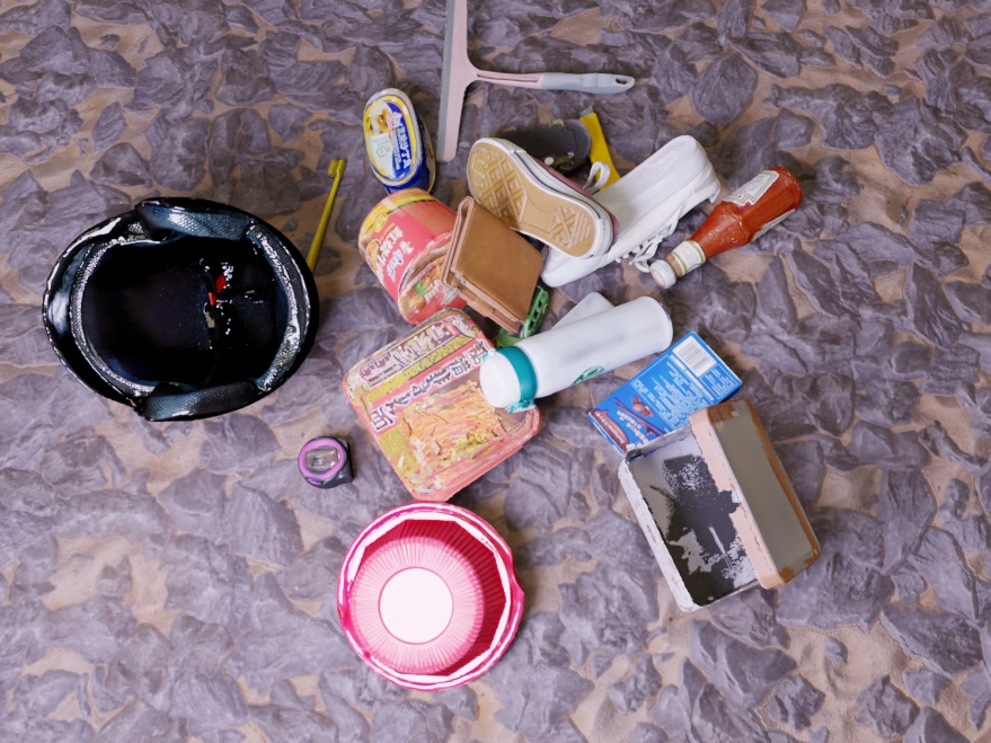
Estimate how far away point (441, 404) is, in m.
1.097
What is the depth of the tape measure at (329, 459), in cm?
113.8
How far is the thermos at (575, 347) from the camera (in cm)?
112.0
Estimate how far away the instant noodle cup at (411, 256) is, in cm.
119.5
